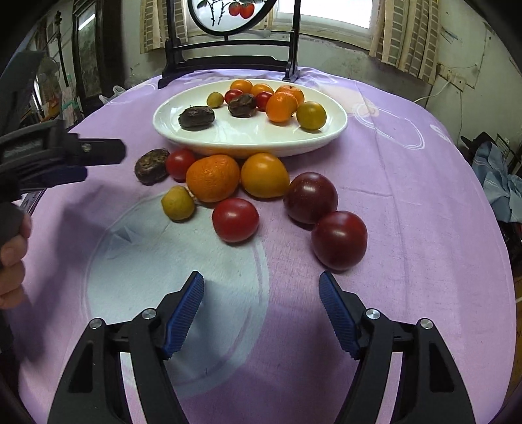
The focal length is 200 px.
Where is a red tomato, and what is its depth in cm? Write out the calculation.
Position in the image: (234, 218)
Opposite edges: (214, 230), (255, 209)
Size in the image = sqrt((255 - 214)^2 + (230 - 209)^2) = 46 px
Real size ≈ 3.1 cm
Distance = focal length * real size / size in the image = 200 * 3.1 / 46 = 13.5 cm
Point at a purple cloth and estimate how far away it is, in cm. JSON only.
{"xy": [424, 201], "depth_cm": 17.6}
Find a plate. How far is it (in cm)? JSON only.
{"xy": [238, 137], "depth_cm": 21.7}
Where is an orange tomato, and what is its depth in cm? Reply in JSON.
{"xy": [281, 105], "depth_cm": 21.3}
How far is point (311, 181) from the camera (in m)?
0.14
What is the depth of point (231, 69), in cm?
43.2
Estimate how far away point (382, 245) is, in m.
0.15
